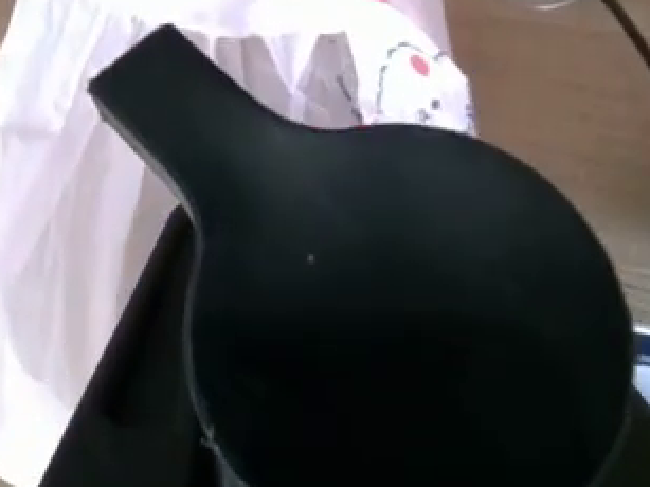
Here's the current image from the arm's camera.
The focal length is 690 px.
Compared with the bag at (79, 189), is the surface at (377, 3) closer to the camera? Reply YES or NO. YES
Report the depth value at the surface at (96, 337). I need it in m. 0.37 metres from the camera.
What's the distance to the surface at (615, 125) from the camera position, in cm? Estimated at 35 centimetres.
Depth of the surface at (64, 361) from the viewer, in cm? It's 35 centimetres away.
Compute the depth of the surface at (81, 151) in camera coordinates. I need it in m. The camera is 0.38 metres from the surface at (81, 151).
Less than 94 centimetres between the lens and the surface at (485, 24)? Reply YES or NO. YES
